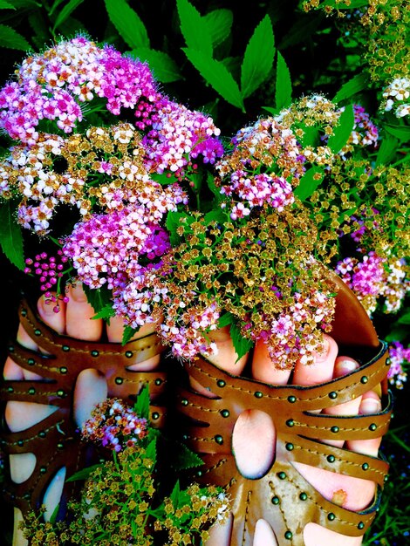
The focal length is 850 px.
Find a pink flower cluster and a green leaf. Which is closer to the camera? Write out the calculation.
Pink flower cluster: pixel (115, 246), depth: about 39.6 cm
Green leaf: pixel (257, 58), depth: about 43.9 cm
Comparison: 39.6 < 43.9
Answer: pink flower cluster
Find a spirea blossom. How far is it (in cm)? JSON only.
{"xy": [114, 426], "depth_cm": 44.3}
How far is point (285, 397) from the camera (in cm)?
45.4
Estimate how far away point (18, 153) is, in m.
0.390
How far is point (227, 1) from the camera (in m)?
0.501
